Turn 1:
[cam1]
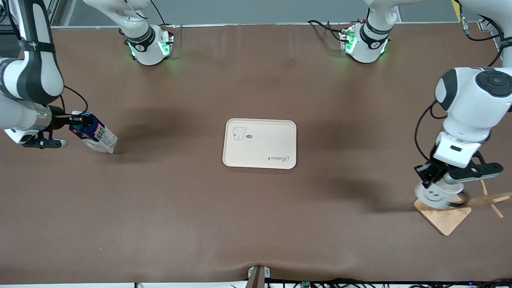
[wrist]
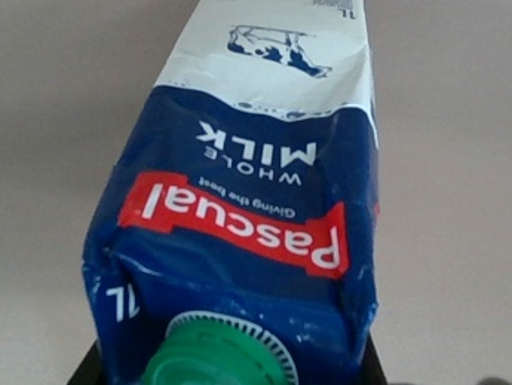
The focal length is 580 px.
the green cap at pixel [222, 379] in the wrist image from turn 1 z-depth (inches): 4.2
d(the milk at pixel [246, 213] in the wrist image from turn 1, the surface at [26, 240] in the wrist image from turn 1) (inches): 13.1
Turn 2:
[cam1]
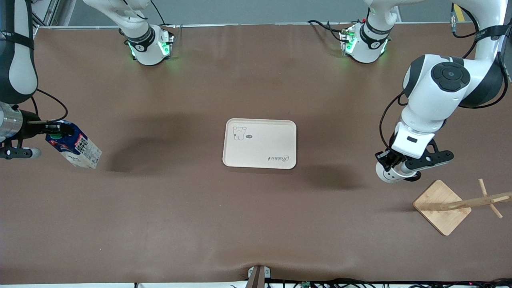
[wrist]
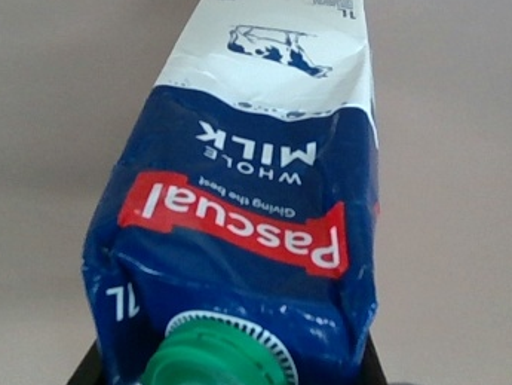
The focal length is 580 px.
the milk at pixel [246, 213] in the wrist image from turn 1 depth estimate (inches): 4.9
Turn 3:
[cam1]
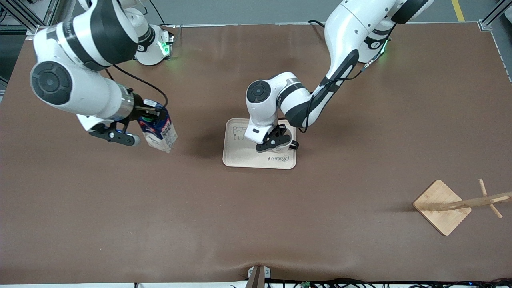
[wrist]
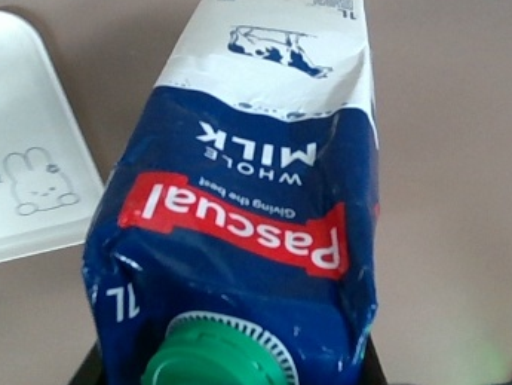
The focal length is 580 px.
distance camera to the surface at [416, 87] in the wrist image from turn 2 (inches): 16.1
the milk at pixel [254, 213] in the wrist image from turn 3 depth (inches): 5.0
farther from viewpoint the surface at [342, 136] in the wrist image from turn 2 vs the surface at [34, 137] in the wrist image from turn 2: surface at [34, 137] in the wrist image from turn 2
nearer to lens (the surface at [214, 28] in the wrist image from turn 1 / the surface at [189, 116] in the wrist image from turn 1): surface at [189, 116] in the wrist image from turn 1
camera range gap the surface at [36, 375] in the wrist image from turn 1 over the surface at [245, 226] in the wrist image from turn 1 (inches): 14.5
